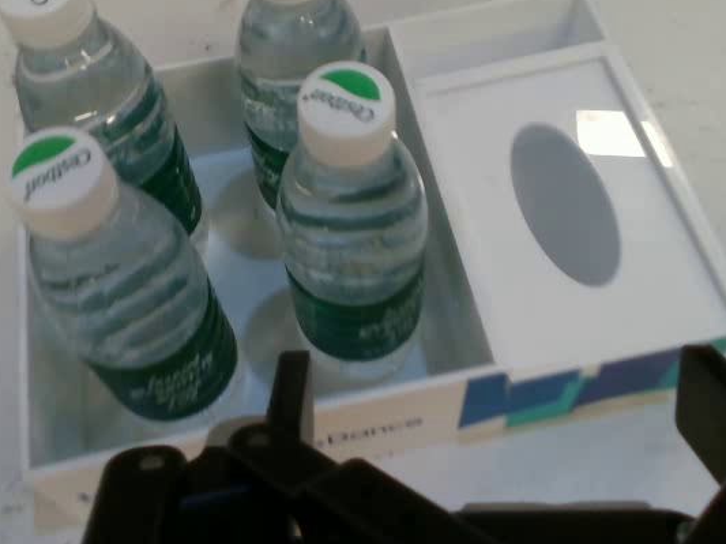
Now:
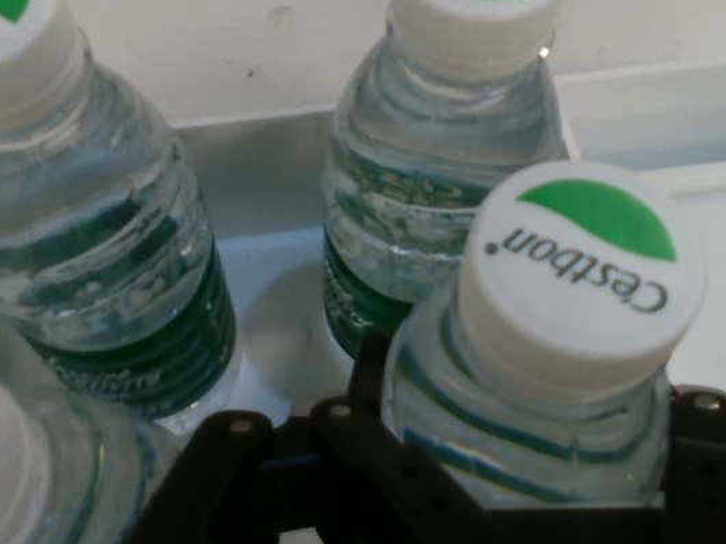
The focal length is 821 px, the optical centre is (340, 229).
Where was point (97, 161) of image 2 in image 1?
[103, 67]
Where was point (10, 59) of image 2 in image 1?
[58, 8]
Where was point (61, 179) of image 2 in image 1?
[85, 77]
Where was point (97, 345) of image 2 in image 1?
hidden
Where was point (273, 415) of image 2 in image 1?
[233, 264]
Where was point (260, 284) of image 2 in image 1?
[220, 185]
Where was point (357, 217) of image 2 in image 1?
[252, 97]
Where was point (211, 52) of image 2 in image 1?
[178, 35]
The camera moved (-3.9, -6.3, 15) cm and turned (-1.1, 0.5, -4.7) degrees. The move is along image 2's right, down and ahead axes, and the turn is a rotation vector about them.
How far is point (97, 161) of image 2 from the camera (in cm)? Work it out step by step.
In image 1: (103, 67)
Lens distortion: small
Corrected for the turn = (103, 67) rotated by (1.1, -0.5, 4.7) degrees = (109, 31)
Shift in y = 31 - 161 = -130 px
Pixels from centre = 31 - 229 = -198 px
Depth = (focal length * move down - pixels from centre * move ahead) / shift = (821 * (-6.3) - (-198) * 15) / (-130) = (-5172.3 - (-2970)) / (-130) = -2202.3 / (-130) = 16.9 cm
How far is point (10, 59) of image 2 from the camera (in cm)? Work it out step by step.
In image 1: (58, 8)
Lens distortion: small
Corrected for the turn = (58, 8) rotated by (1.1, -0.5, 4.7) degrees = (68, -33)
Shift in y = -33 - 59 = -92 px
Pixels from centre = -33 - 229 = -262 px
Depth = (focal length * move down - pixels from centre * move ahead) / shift = (821 * (-6.3) - (-262) * 15) / (-92) = (-5172.3 - (-3930)) / (-92) = -1242.3 / (-92) = 13.5 cm
